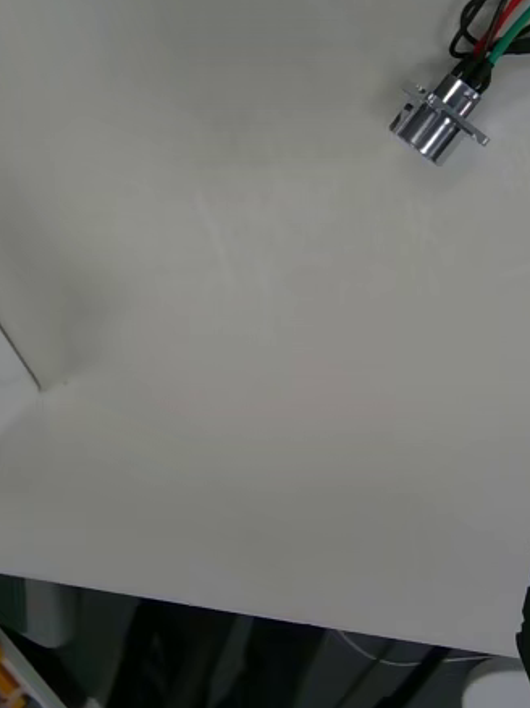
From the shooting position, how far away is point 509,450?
33.4 centimetres

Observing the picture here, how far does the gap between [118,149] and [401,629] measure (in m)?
0.37

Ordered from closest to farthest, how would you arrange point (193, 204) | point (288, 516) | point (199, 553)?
point (193, 204) < point (288, 516) < point (199, 553)

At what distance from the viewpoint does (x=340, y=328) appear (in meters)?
0.34

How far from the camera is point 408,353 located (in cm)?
32.9

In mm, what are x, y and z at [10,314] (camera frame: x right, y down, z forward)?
(-184, -29, 456)

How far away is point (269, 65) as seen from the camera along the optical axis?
27.8cm

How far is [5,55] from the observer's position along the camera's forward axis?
0.34m

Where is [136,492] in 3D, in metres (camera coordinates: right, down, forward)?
(-0.100, 0.107, 0.506)

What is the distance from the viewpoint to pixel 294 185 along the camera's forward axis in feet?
1.00

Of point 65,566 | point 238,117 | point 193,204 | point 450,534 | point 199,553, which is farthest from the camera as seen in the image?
point 65,566

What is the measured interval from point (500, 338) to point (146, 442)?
10.48 inches

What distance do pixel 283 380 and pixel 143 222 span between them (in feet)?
0.41

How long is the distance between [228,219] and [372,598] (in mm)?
282

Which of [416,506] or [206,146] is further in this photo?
[416,506]

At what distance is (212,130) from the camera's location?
1.012 feet

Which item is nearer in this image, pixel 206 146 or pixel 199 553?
pixel 206 146

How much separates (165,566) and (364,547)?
0.650 ft

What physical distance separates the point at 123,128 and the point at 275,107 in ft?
0.30

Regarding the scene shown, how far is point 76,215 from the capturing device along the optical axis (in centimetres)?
37.9

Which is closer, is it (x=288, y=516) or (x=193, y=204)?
(x=193, y=204)

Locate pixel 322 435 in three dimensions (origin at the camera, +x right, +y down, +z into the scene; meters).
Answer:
(0.034, 0.048, 0.388)

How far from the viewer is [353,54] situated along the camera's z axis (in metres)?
0.26
